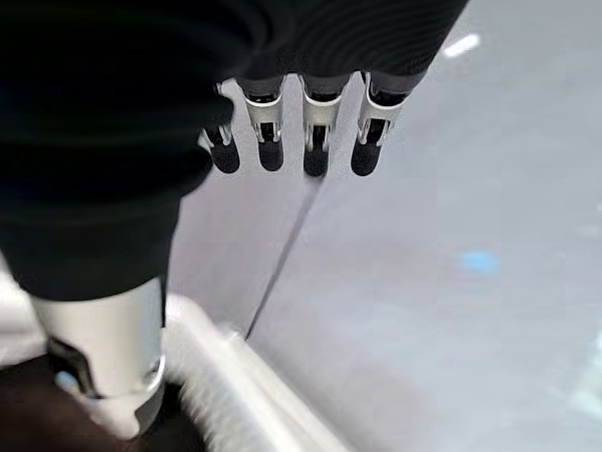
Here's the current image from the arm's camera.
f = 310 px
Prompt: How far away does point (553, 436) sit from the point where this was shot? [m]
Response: Roughly 0.403 m.

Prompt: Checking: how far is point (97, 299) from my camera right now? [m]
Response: Roughly 0.056 m.

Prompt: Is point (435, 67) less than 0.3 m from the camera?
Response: No.

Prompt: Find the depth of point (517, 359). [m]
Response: Roughly 0.444 m.

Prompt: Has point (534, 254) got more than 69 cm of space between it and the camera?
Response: No.

